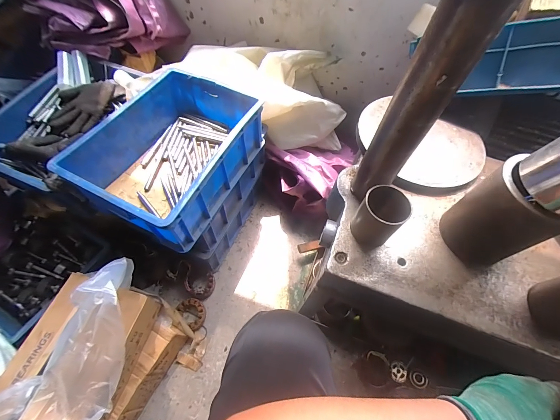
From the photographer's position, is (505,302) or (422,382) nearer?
(505,302)

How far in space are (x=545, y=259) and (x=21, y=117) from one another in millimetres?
1185

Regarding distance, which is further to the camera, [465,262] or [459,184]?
[459,184]

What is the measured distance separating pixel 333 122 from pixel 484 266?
1.908ft

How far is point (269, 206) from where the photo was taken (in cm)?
99.2

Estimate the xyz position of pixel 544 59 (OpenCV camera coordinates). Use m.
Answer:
(0.489, -0.278, 0.487)

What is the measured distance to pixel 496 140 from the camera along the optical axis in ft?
2.149

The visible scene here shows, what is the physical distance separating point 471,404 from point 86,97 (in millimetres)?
951

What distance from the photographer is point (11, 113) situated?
2.113ft

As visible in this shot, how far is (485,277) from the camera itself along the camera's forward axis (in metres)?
0.436

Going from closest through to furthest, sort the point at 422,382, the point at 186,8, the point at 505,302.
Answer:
the point at 505,302, the point at 422,382, the point at 186,8

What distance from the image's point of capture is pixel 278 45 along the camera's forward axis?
928 mm

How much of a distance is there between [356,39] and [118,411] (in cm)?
118.3

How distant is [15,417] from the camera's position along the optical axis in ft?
1.418

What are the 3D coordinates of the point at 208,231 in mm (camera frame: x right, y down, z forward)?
(-182, 53, 668)

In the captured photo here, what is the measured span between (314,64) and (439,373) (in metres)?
0.962

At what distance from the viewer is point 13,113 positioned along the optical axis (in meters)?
0.650

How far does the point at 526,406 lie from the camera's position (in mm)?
277

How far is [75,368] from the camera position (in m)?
0.460

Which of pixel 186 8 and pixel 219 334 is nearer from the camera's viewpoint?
pixel 219 334

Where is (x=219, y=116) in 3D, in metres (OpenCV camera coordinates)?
(-0.170, -0.264, 0.747)

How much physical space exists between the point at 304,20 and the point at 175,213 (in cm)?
75.2

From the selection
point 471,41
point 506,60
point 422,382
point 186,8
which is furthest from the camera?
point 186,8
